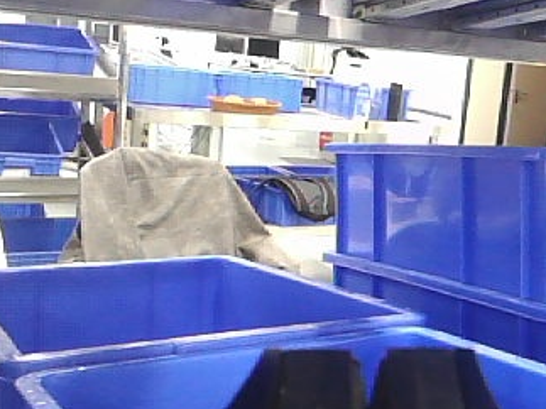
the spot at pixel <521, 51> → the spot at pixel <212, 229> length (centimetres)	121.1
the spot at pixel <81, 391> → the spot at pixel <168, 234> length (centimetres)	160.1
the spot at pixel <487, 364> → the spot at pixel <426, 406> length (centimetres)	51.6
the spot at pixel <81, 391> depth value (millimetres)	576
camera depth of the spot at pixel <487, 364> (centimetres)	59.2
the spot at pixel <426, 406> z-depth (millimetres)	102
